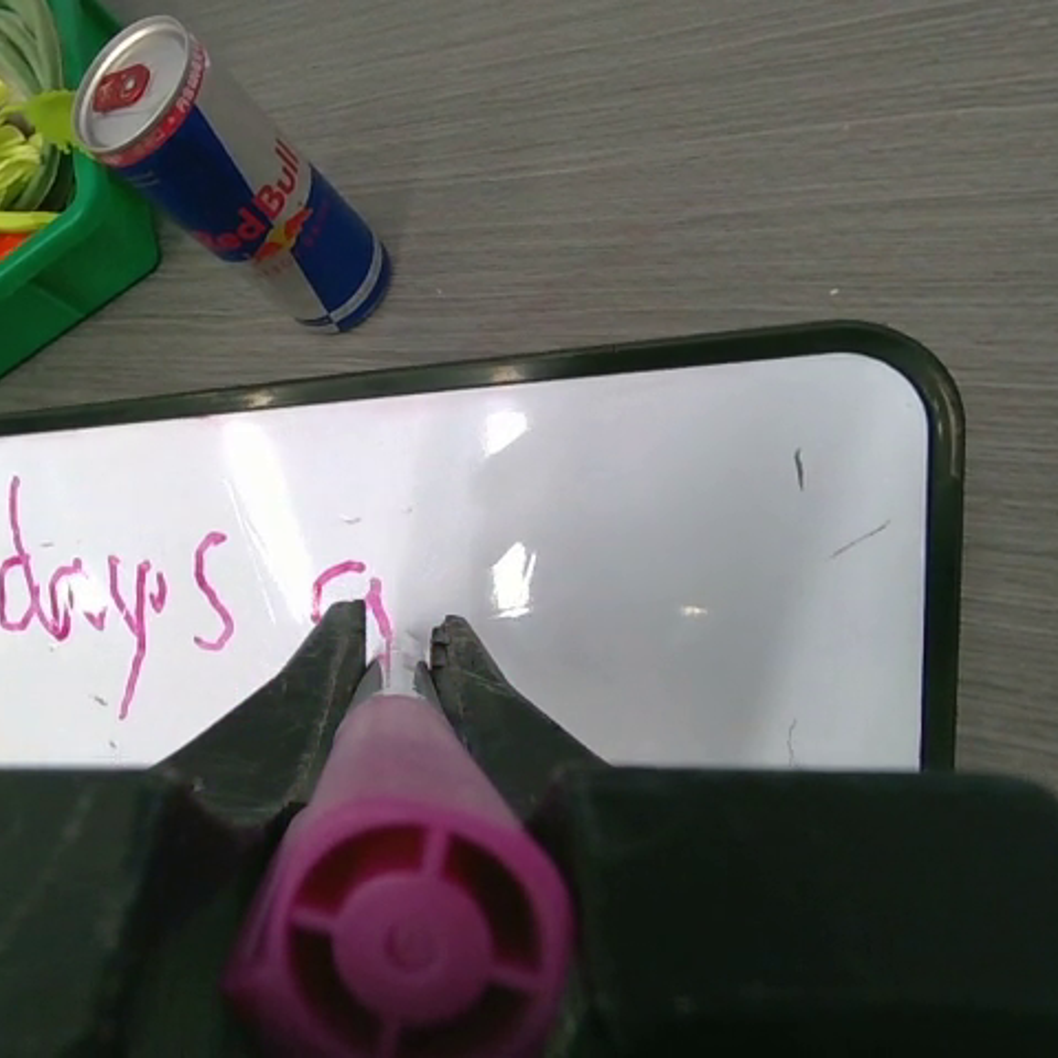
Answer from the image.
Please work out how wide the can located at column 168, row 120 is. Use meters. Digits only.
0.048

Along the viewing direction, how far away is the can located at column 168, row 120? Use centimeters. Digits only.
26.9

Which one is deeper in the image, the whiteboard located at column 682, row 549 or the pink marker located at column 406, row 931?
whiteboard

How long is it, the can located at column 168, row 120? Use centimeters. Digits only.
13.8

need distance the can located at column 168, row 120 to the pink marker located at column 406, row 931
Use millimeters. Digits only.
278

